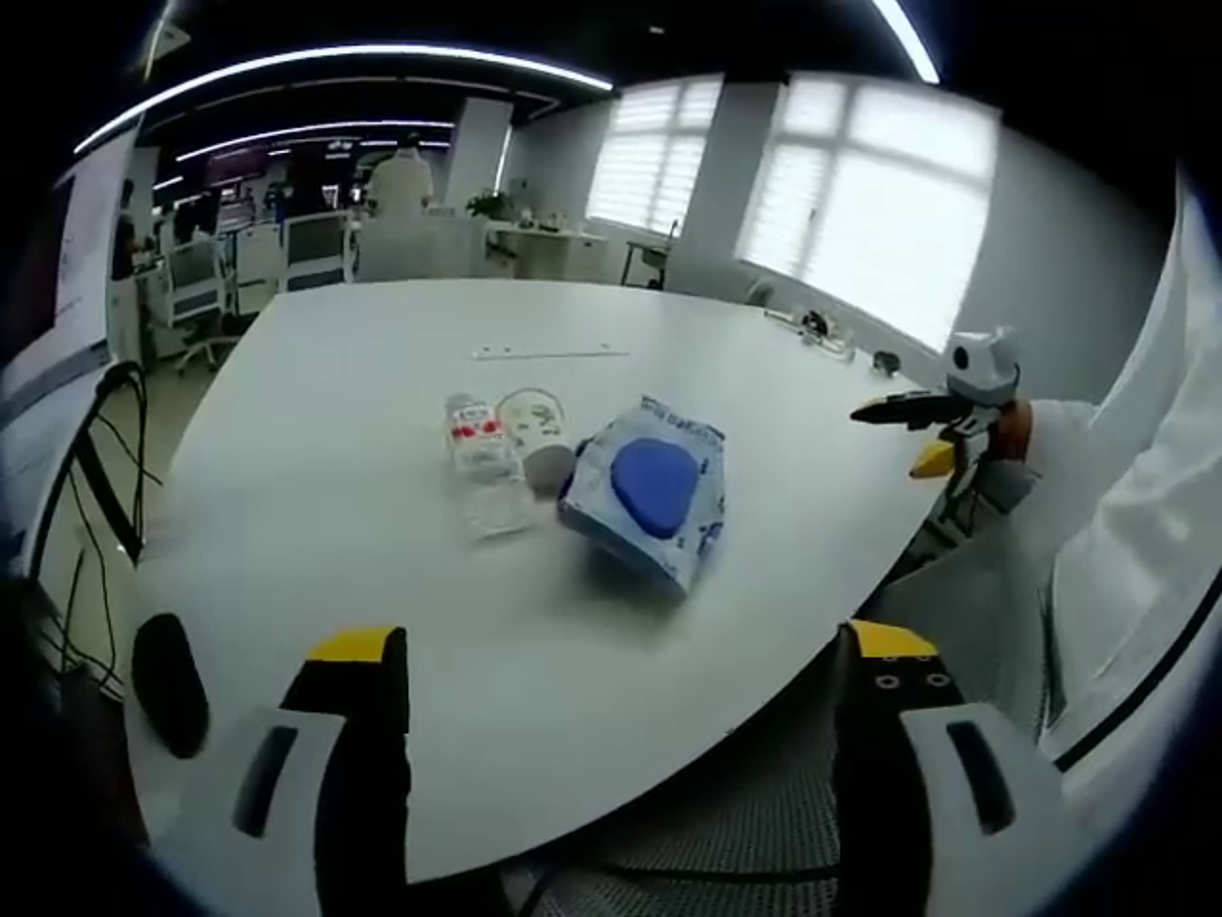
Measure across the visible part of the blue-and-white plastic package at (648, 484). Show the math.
Real span ≈ 14.0 cm
Edges: (581, 449), (723, 523)
Apparent span = √((723 − 581)² + (523 − 449)²) = 160 px
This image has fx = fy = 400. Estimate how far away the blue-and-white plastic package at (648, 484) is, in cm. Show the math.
Depth = focal length × real span / apparent span = 400 × 14.0 / 160 = 35.0 cm
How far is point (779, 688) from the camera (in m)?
0.24
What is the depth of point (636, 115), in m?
3.30
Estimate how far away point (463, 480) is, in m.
0.34
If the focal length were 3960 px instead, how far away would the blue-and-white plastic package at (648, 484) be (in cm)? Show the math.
Depth = focal length × real span / apparent span = 3960 × 14.0 / 160 = 346.5 cm
